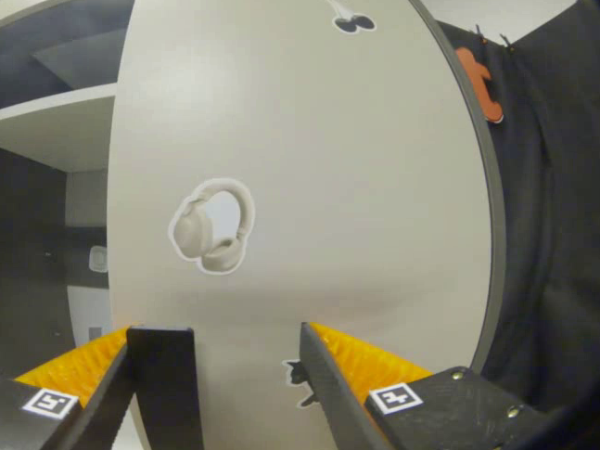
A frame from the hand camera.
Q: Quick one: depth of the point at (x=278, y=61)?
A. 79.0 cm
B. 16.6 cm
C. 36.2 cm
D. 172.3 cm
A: B.
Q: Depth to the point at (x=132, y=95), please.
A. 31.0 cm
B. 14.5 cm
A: B.
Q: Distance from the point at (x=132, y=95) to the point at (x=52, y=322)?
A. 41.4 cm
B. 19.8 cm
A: A.
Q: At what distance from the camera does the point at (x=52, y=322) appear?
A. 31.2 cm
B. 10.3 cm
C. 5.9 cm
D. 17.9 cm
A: A.
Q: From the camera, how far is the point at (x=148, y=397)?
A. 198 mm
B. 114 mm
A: B.
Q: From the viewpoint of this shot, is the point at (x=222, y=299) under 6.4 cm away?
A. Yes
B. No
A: B.
